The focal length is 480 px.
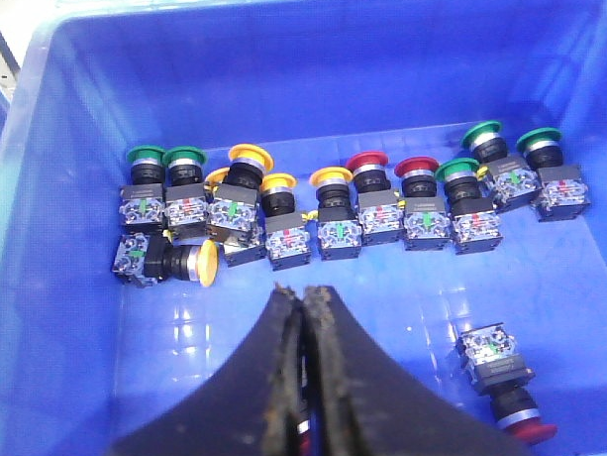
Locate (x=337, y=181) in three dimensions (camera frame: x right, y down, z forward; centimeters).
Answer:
(2.9, -4.0, 41.5)

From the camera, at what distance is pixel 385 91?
1.396ft

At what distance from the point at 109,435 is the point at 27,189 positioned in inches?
7.32

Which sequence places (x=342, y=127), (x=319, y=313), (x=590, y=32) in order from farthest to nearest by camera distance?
(x=342, y=127) > (x=590, y=32) > (x=319, y=313)

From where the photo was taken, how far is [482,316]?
1.271ft

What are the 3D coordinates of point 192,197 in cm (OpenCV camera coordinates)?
(-9.4, -2.6, 40.9)

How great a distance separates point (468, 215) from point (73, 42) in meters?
0.326

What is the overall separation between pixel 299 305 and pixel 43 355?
0.737 ft

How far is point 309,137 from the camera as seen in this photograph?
46.9 centimetres

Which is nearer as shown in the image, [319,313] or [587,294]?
[319,313]

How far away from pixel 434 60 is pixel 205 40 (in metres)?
0.186

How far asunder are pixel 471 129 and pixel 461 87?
0.038m

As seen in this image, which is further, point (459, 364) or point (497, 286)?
point (497, 286)

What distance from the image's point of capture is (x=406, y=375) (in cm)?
7.5

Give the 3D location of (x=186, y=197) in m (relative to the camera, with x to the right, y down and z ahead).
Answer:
(-0.099, -0.026, 0.409)

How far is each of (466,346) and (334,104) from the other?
0.228 m

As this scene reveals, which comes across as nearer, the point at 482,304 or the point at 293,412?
the point at 293,412

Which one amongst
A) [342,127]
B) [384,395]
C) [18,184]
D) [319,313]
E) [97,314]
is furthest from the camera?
[342,127]

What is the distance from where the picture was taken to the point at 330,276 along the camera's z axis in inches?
16.07

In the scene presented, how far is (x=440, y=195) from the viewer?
42.9cm

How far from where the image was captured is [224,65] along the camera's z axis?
378mm

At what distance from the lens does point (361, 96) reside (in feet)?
1.401

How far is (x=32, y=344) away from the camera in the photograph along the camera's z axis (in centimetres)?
26.4
